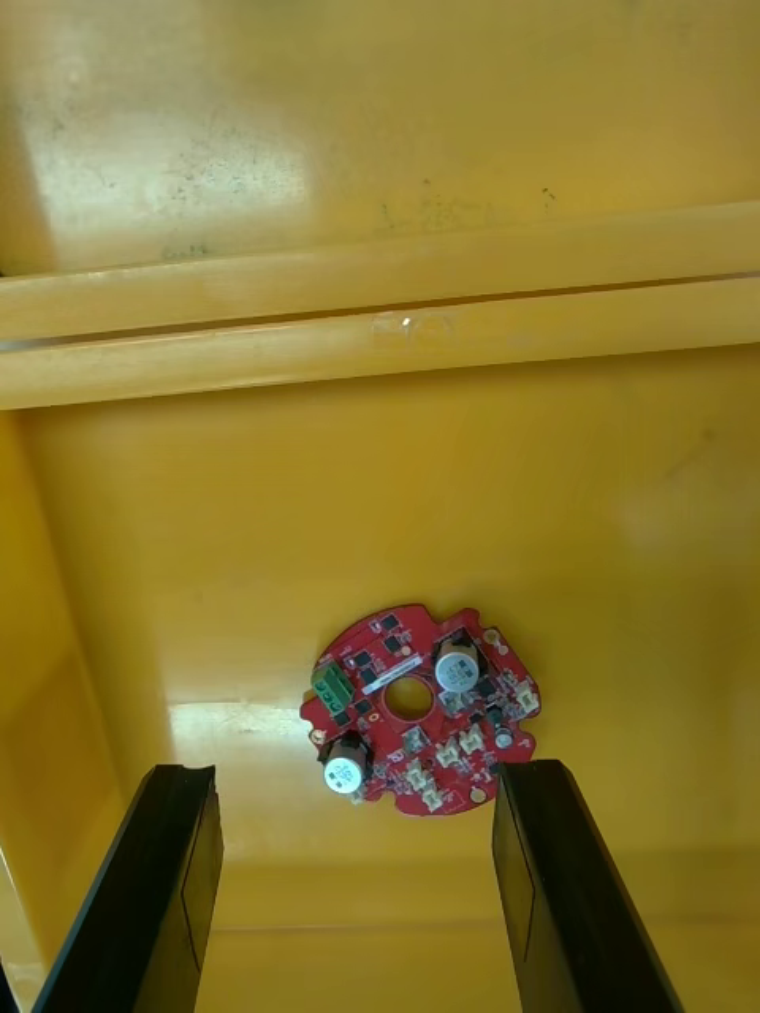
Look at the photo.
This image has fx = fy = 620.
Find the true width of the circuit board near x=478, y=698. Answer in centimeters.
I'd say 8.5 centimeters.
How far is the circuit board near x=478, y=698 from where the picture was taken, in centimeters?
It's about 23.8 centimeters away.
